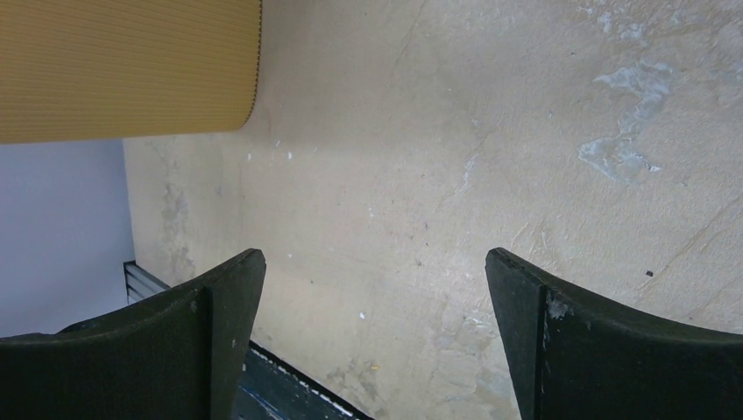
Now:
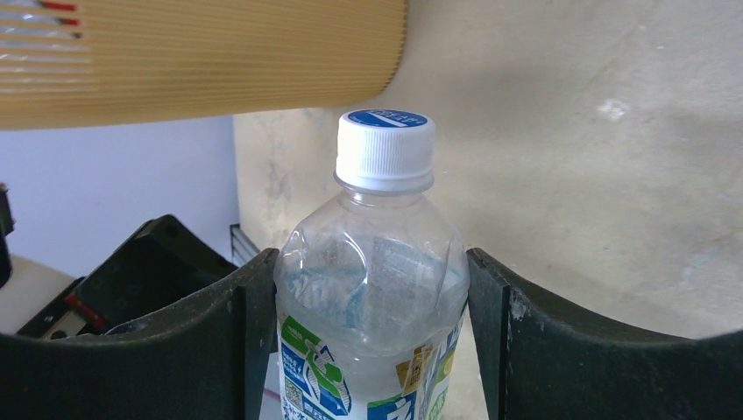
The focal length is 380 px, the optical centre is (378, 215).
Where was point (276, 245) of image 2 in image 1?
[177, 264]
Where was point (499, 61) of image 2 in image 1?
[341, 58]
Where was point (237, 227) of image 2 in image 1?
[131, 263]
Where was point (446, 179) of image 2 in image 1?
[316, 156]
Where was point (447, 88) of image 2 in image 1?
[309, 84]
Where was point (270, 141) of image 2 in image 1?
[164, 163]
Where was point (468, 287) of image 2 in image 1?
on the gripper
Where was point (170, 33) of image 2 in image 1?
[65, 27]
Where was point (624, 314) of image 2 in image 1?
[440, 219]
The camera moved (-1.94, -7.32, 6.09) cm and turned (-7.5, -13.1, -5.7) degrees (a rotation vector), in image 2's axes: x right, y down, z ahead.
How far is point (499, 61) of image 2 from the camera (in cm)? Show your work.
Match in image 1: (341, 58)
Lens distortion: small
With the camera's turn undone = (341, 58) rotated by (7.5, 13.1, 5.7) degrees = (448, -4)
Shift in y = -4 - 61 = -65 px
Pixels from centre = -4 - 215 = -219 px
Depth = (focal length · move down - pixels from centre · move ahead) / shift = (380 · (-7.32) - (-219) · 6.09) / (-65) = (-2781.6 - (-1333.71)) / (-65) = -1447.89 / (-65) = 22.3 cm
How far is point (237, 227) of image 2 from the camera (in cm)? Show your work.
Match in image 1: (131, 263)
Lens distortion: small
With the camera's turn undone = (131, 263) rotated by (7.5, 13.1, 5.7) degrees = (240, 192)
Shift in y = 192 - 227 = -35 px
Pixels from centre = 192 - 215 = -23 px
Depth = (focal length · move down - pixels from centre · move ahead) / shift = (380 · (-7.32) - (-23) · 6.09) / (-35) = (-2781.6 - (-140.07)) / (-35) = -2641.53 / (-35) = 75.5 cm
